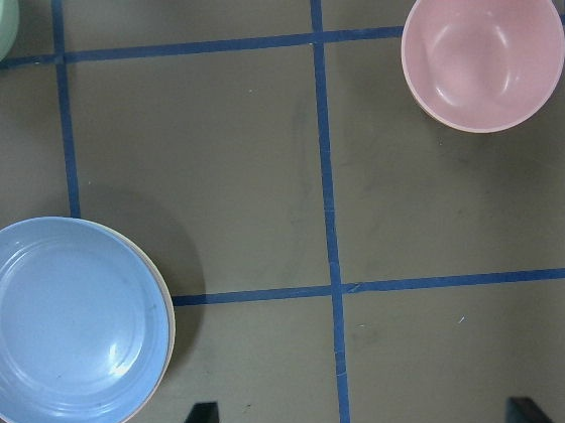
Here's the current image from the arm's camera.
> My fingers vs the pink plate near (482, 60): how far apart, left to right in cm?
right 13.3 cm
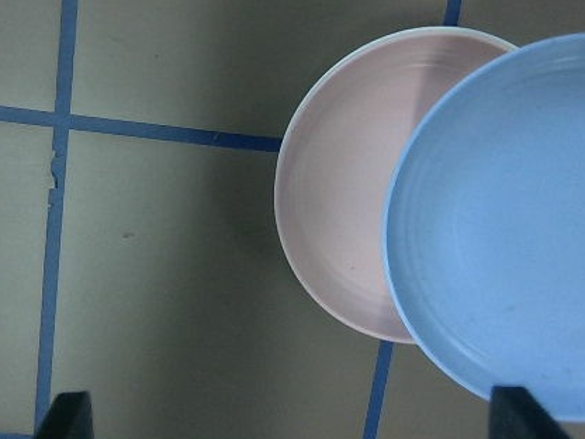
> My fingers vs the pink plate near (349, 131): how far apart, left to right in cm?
right 6.2 cm
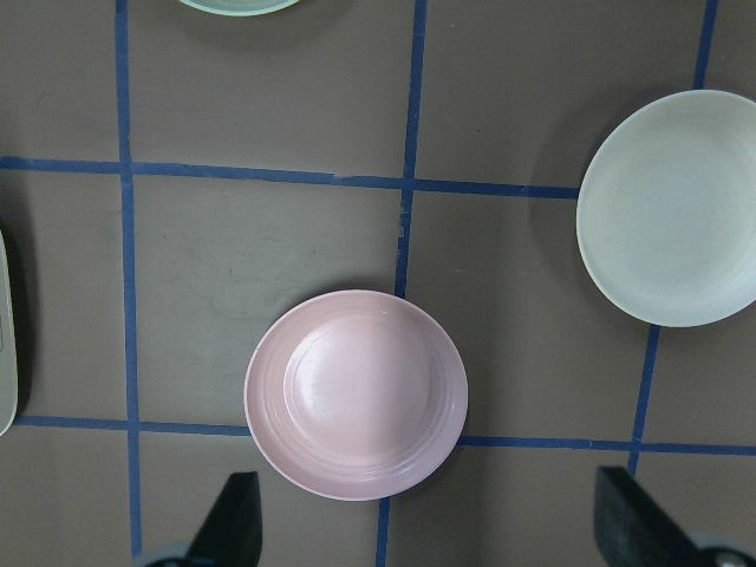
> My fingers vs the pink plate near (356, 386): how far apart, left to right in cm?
left 3.7 cm
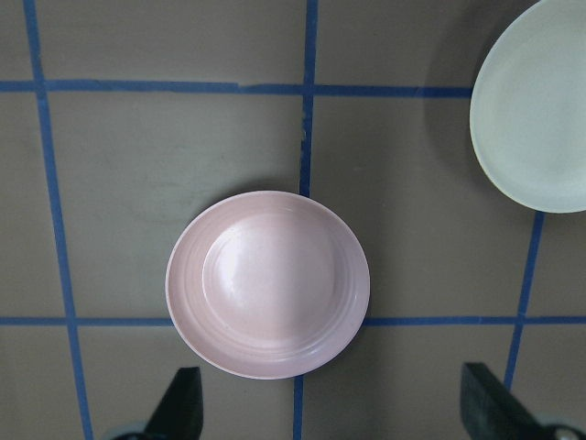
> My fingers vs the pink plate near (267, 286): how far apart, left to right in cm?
left 4.2 cm
